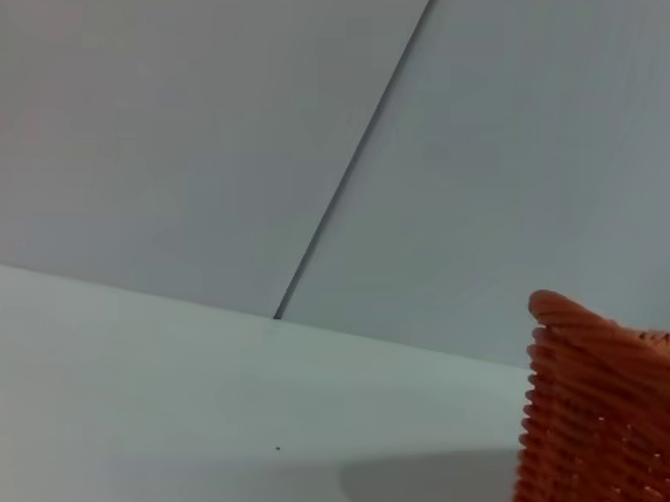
pixel <481, 140> / pixel <409, 336> distance (inches) = 5.6
pixel <409, 336> depth (from camera) (inches) = 26.5
closer to camera (pixel <283, 501> vs pixel <339, 290>) = pixel <283, 501>
pixel <481, 140>-pixel <38, 218> closer to camera = pixel <38, 218>
